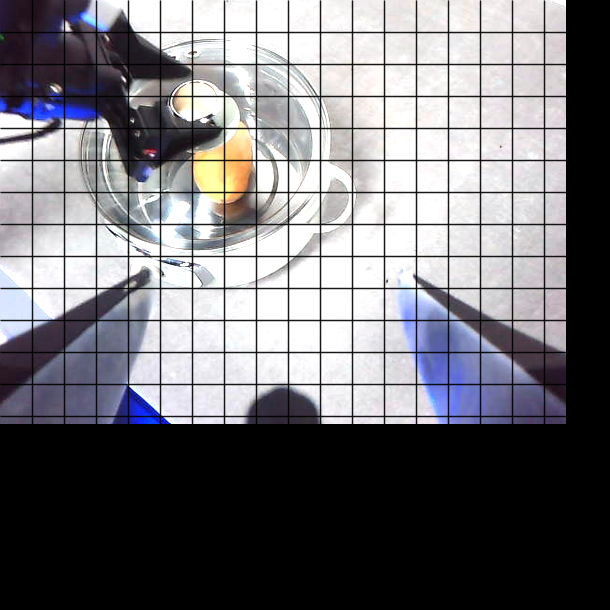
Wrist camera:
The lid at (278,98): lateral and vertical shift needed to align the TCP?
Right 0.3cm, then up 1.1cm.

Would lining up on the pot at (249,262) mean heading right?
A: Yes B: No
B

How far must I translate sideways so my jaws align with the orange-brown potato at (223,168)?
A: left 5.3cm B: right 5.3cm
A

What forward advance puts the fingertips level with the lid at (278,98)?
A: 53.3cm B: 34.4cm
B

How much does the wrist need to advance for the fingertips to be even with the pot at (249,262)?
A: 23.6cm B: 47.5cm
A

